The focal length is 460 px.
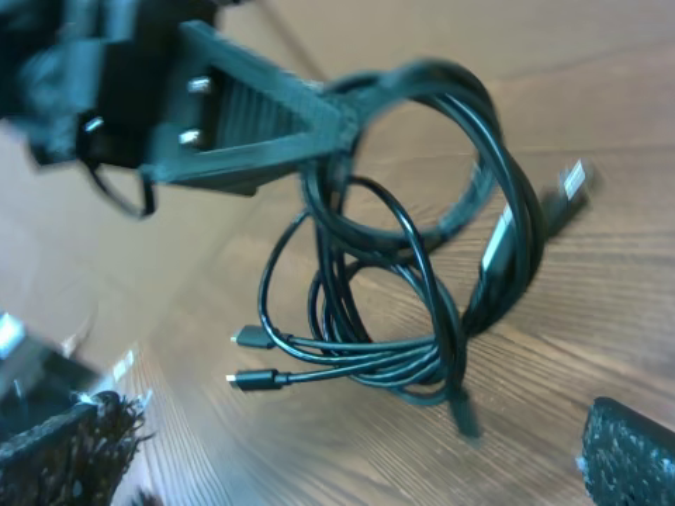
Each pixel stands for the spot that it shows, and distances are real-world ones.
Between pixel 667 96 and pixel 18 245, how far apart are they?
38.09 inches

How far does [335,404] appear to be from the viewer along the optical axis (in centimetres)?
45.8

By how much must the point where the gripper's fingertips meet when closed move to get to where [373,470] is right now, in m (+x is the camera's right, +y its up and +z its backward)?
(0.025, -0.147, -0.285)

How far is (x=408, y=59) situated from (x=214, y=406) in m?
0.63

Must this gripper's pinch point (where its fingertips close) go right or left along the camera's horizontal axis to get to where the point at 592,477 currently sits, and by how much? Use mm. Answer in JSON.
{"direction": "right", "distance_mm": 46}

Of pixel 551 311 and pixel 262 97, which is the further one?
pixel 551 311

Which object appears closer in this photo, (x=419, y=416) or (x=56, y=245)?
(x=419, y=416)

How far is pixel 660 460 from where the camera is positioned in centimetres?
6.8

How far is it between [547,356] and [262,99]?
28.5cm

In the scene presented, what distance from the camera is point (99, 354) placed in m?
0.91

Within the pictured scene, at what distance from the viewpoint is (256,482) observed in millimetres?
464

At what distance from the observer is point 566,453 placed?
28.8cm

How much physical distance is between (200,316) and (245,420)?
32.7 centimetres

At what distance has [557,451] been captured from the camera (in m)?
0.29

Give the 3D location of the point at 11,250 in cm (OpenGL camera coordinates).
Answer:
(-55.8, 0.4, -81.5)

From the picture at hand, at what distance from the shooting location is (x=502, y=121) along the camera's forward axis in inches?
23.23

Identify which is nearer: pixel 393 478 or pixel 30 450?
pixel 30 450

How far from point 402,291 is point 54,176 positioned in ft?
2.24

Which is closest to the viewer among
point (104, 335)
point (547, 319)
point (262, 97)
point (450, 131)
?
point (262, 97)

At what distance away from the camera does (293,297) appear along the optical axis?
0.65 m

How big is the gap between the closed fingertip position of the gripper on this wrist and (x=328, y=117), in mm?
113

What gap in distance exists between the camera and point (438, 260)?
1.628 ft

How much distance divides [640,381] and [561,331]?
6.8 centimetres

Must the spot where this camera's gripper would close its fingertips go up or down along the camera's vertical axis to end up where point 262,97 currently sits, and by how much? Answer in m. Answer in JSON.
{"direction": "up", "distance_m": 0.094}

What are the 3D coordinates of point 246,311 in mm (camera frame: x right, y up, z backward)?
(-139, -91, -721)

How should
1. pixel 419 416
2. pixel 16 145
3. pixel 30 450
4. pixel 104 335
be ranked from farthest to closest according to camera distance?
pixel 104 335 > pixel 16 145 > pixel 419 416 > pixel 30 450

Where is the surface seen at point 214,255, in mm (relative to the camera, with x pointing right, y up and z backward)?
(-259, -4, -989)
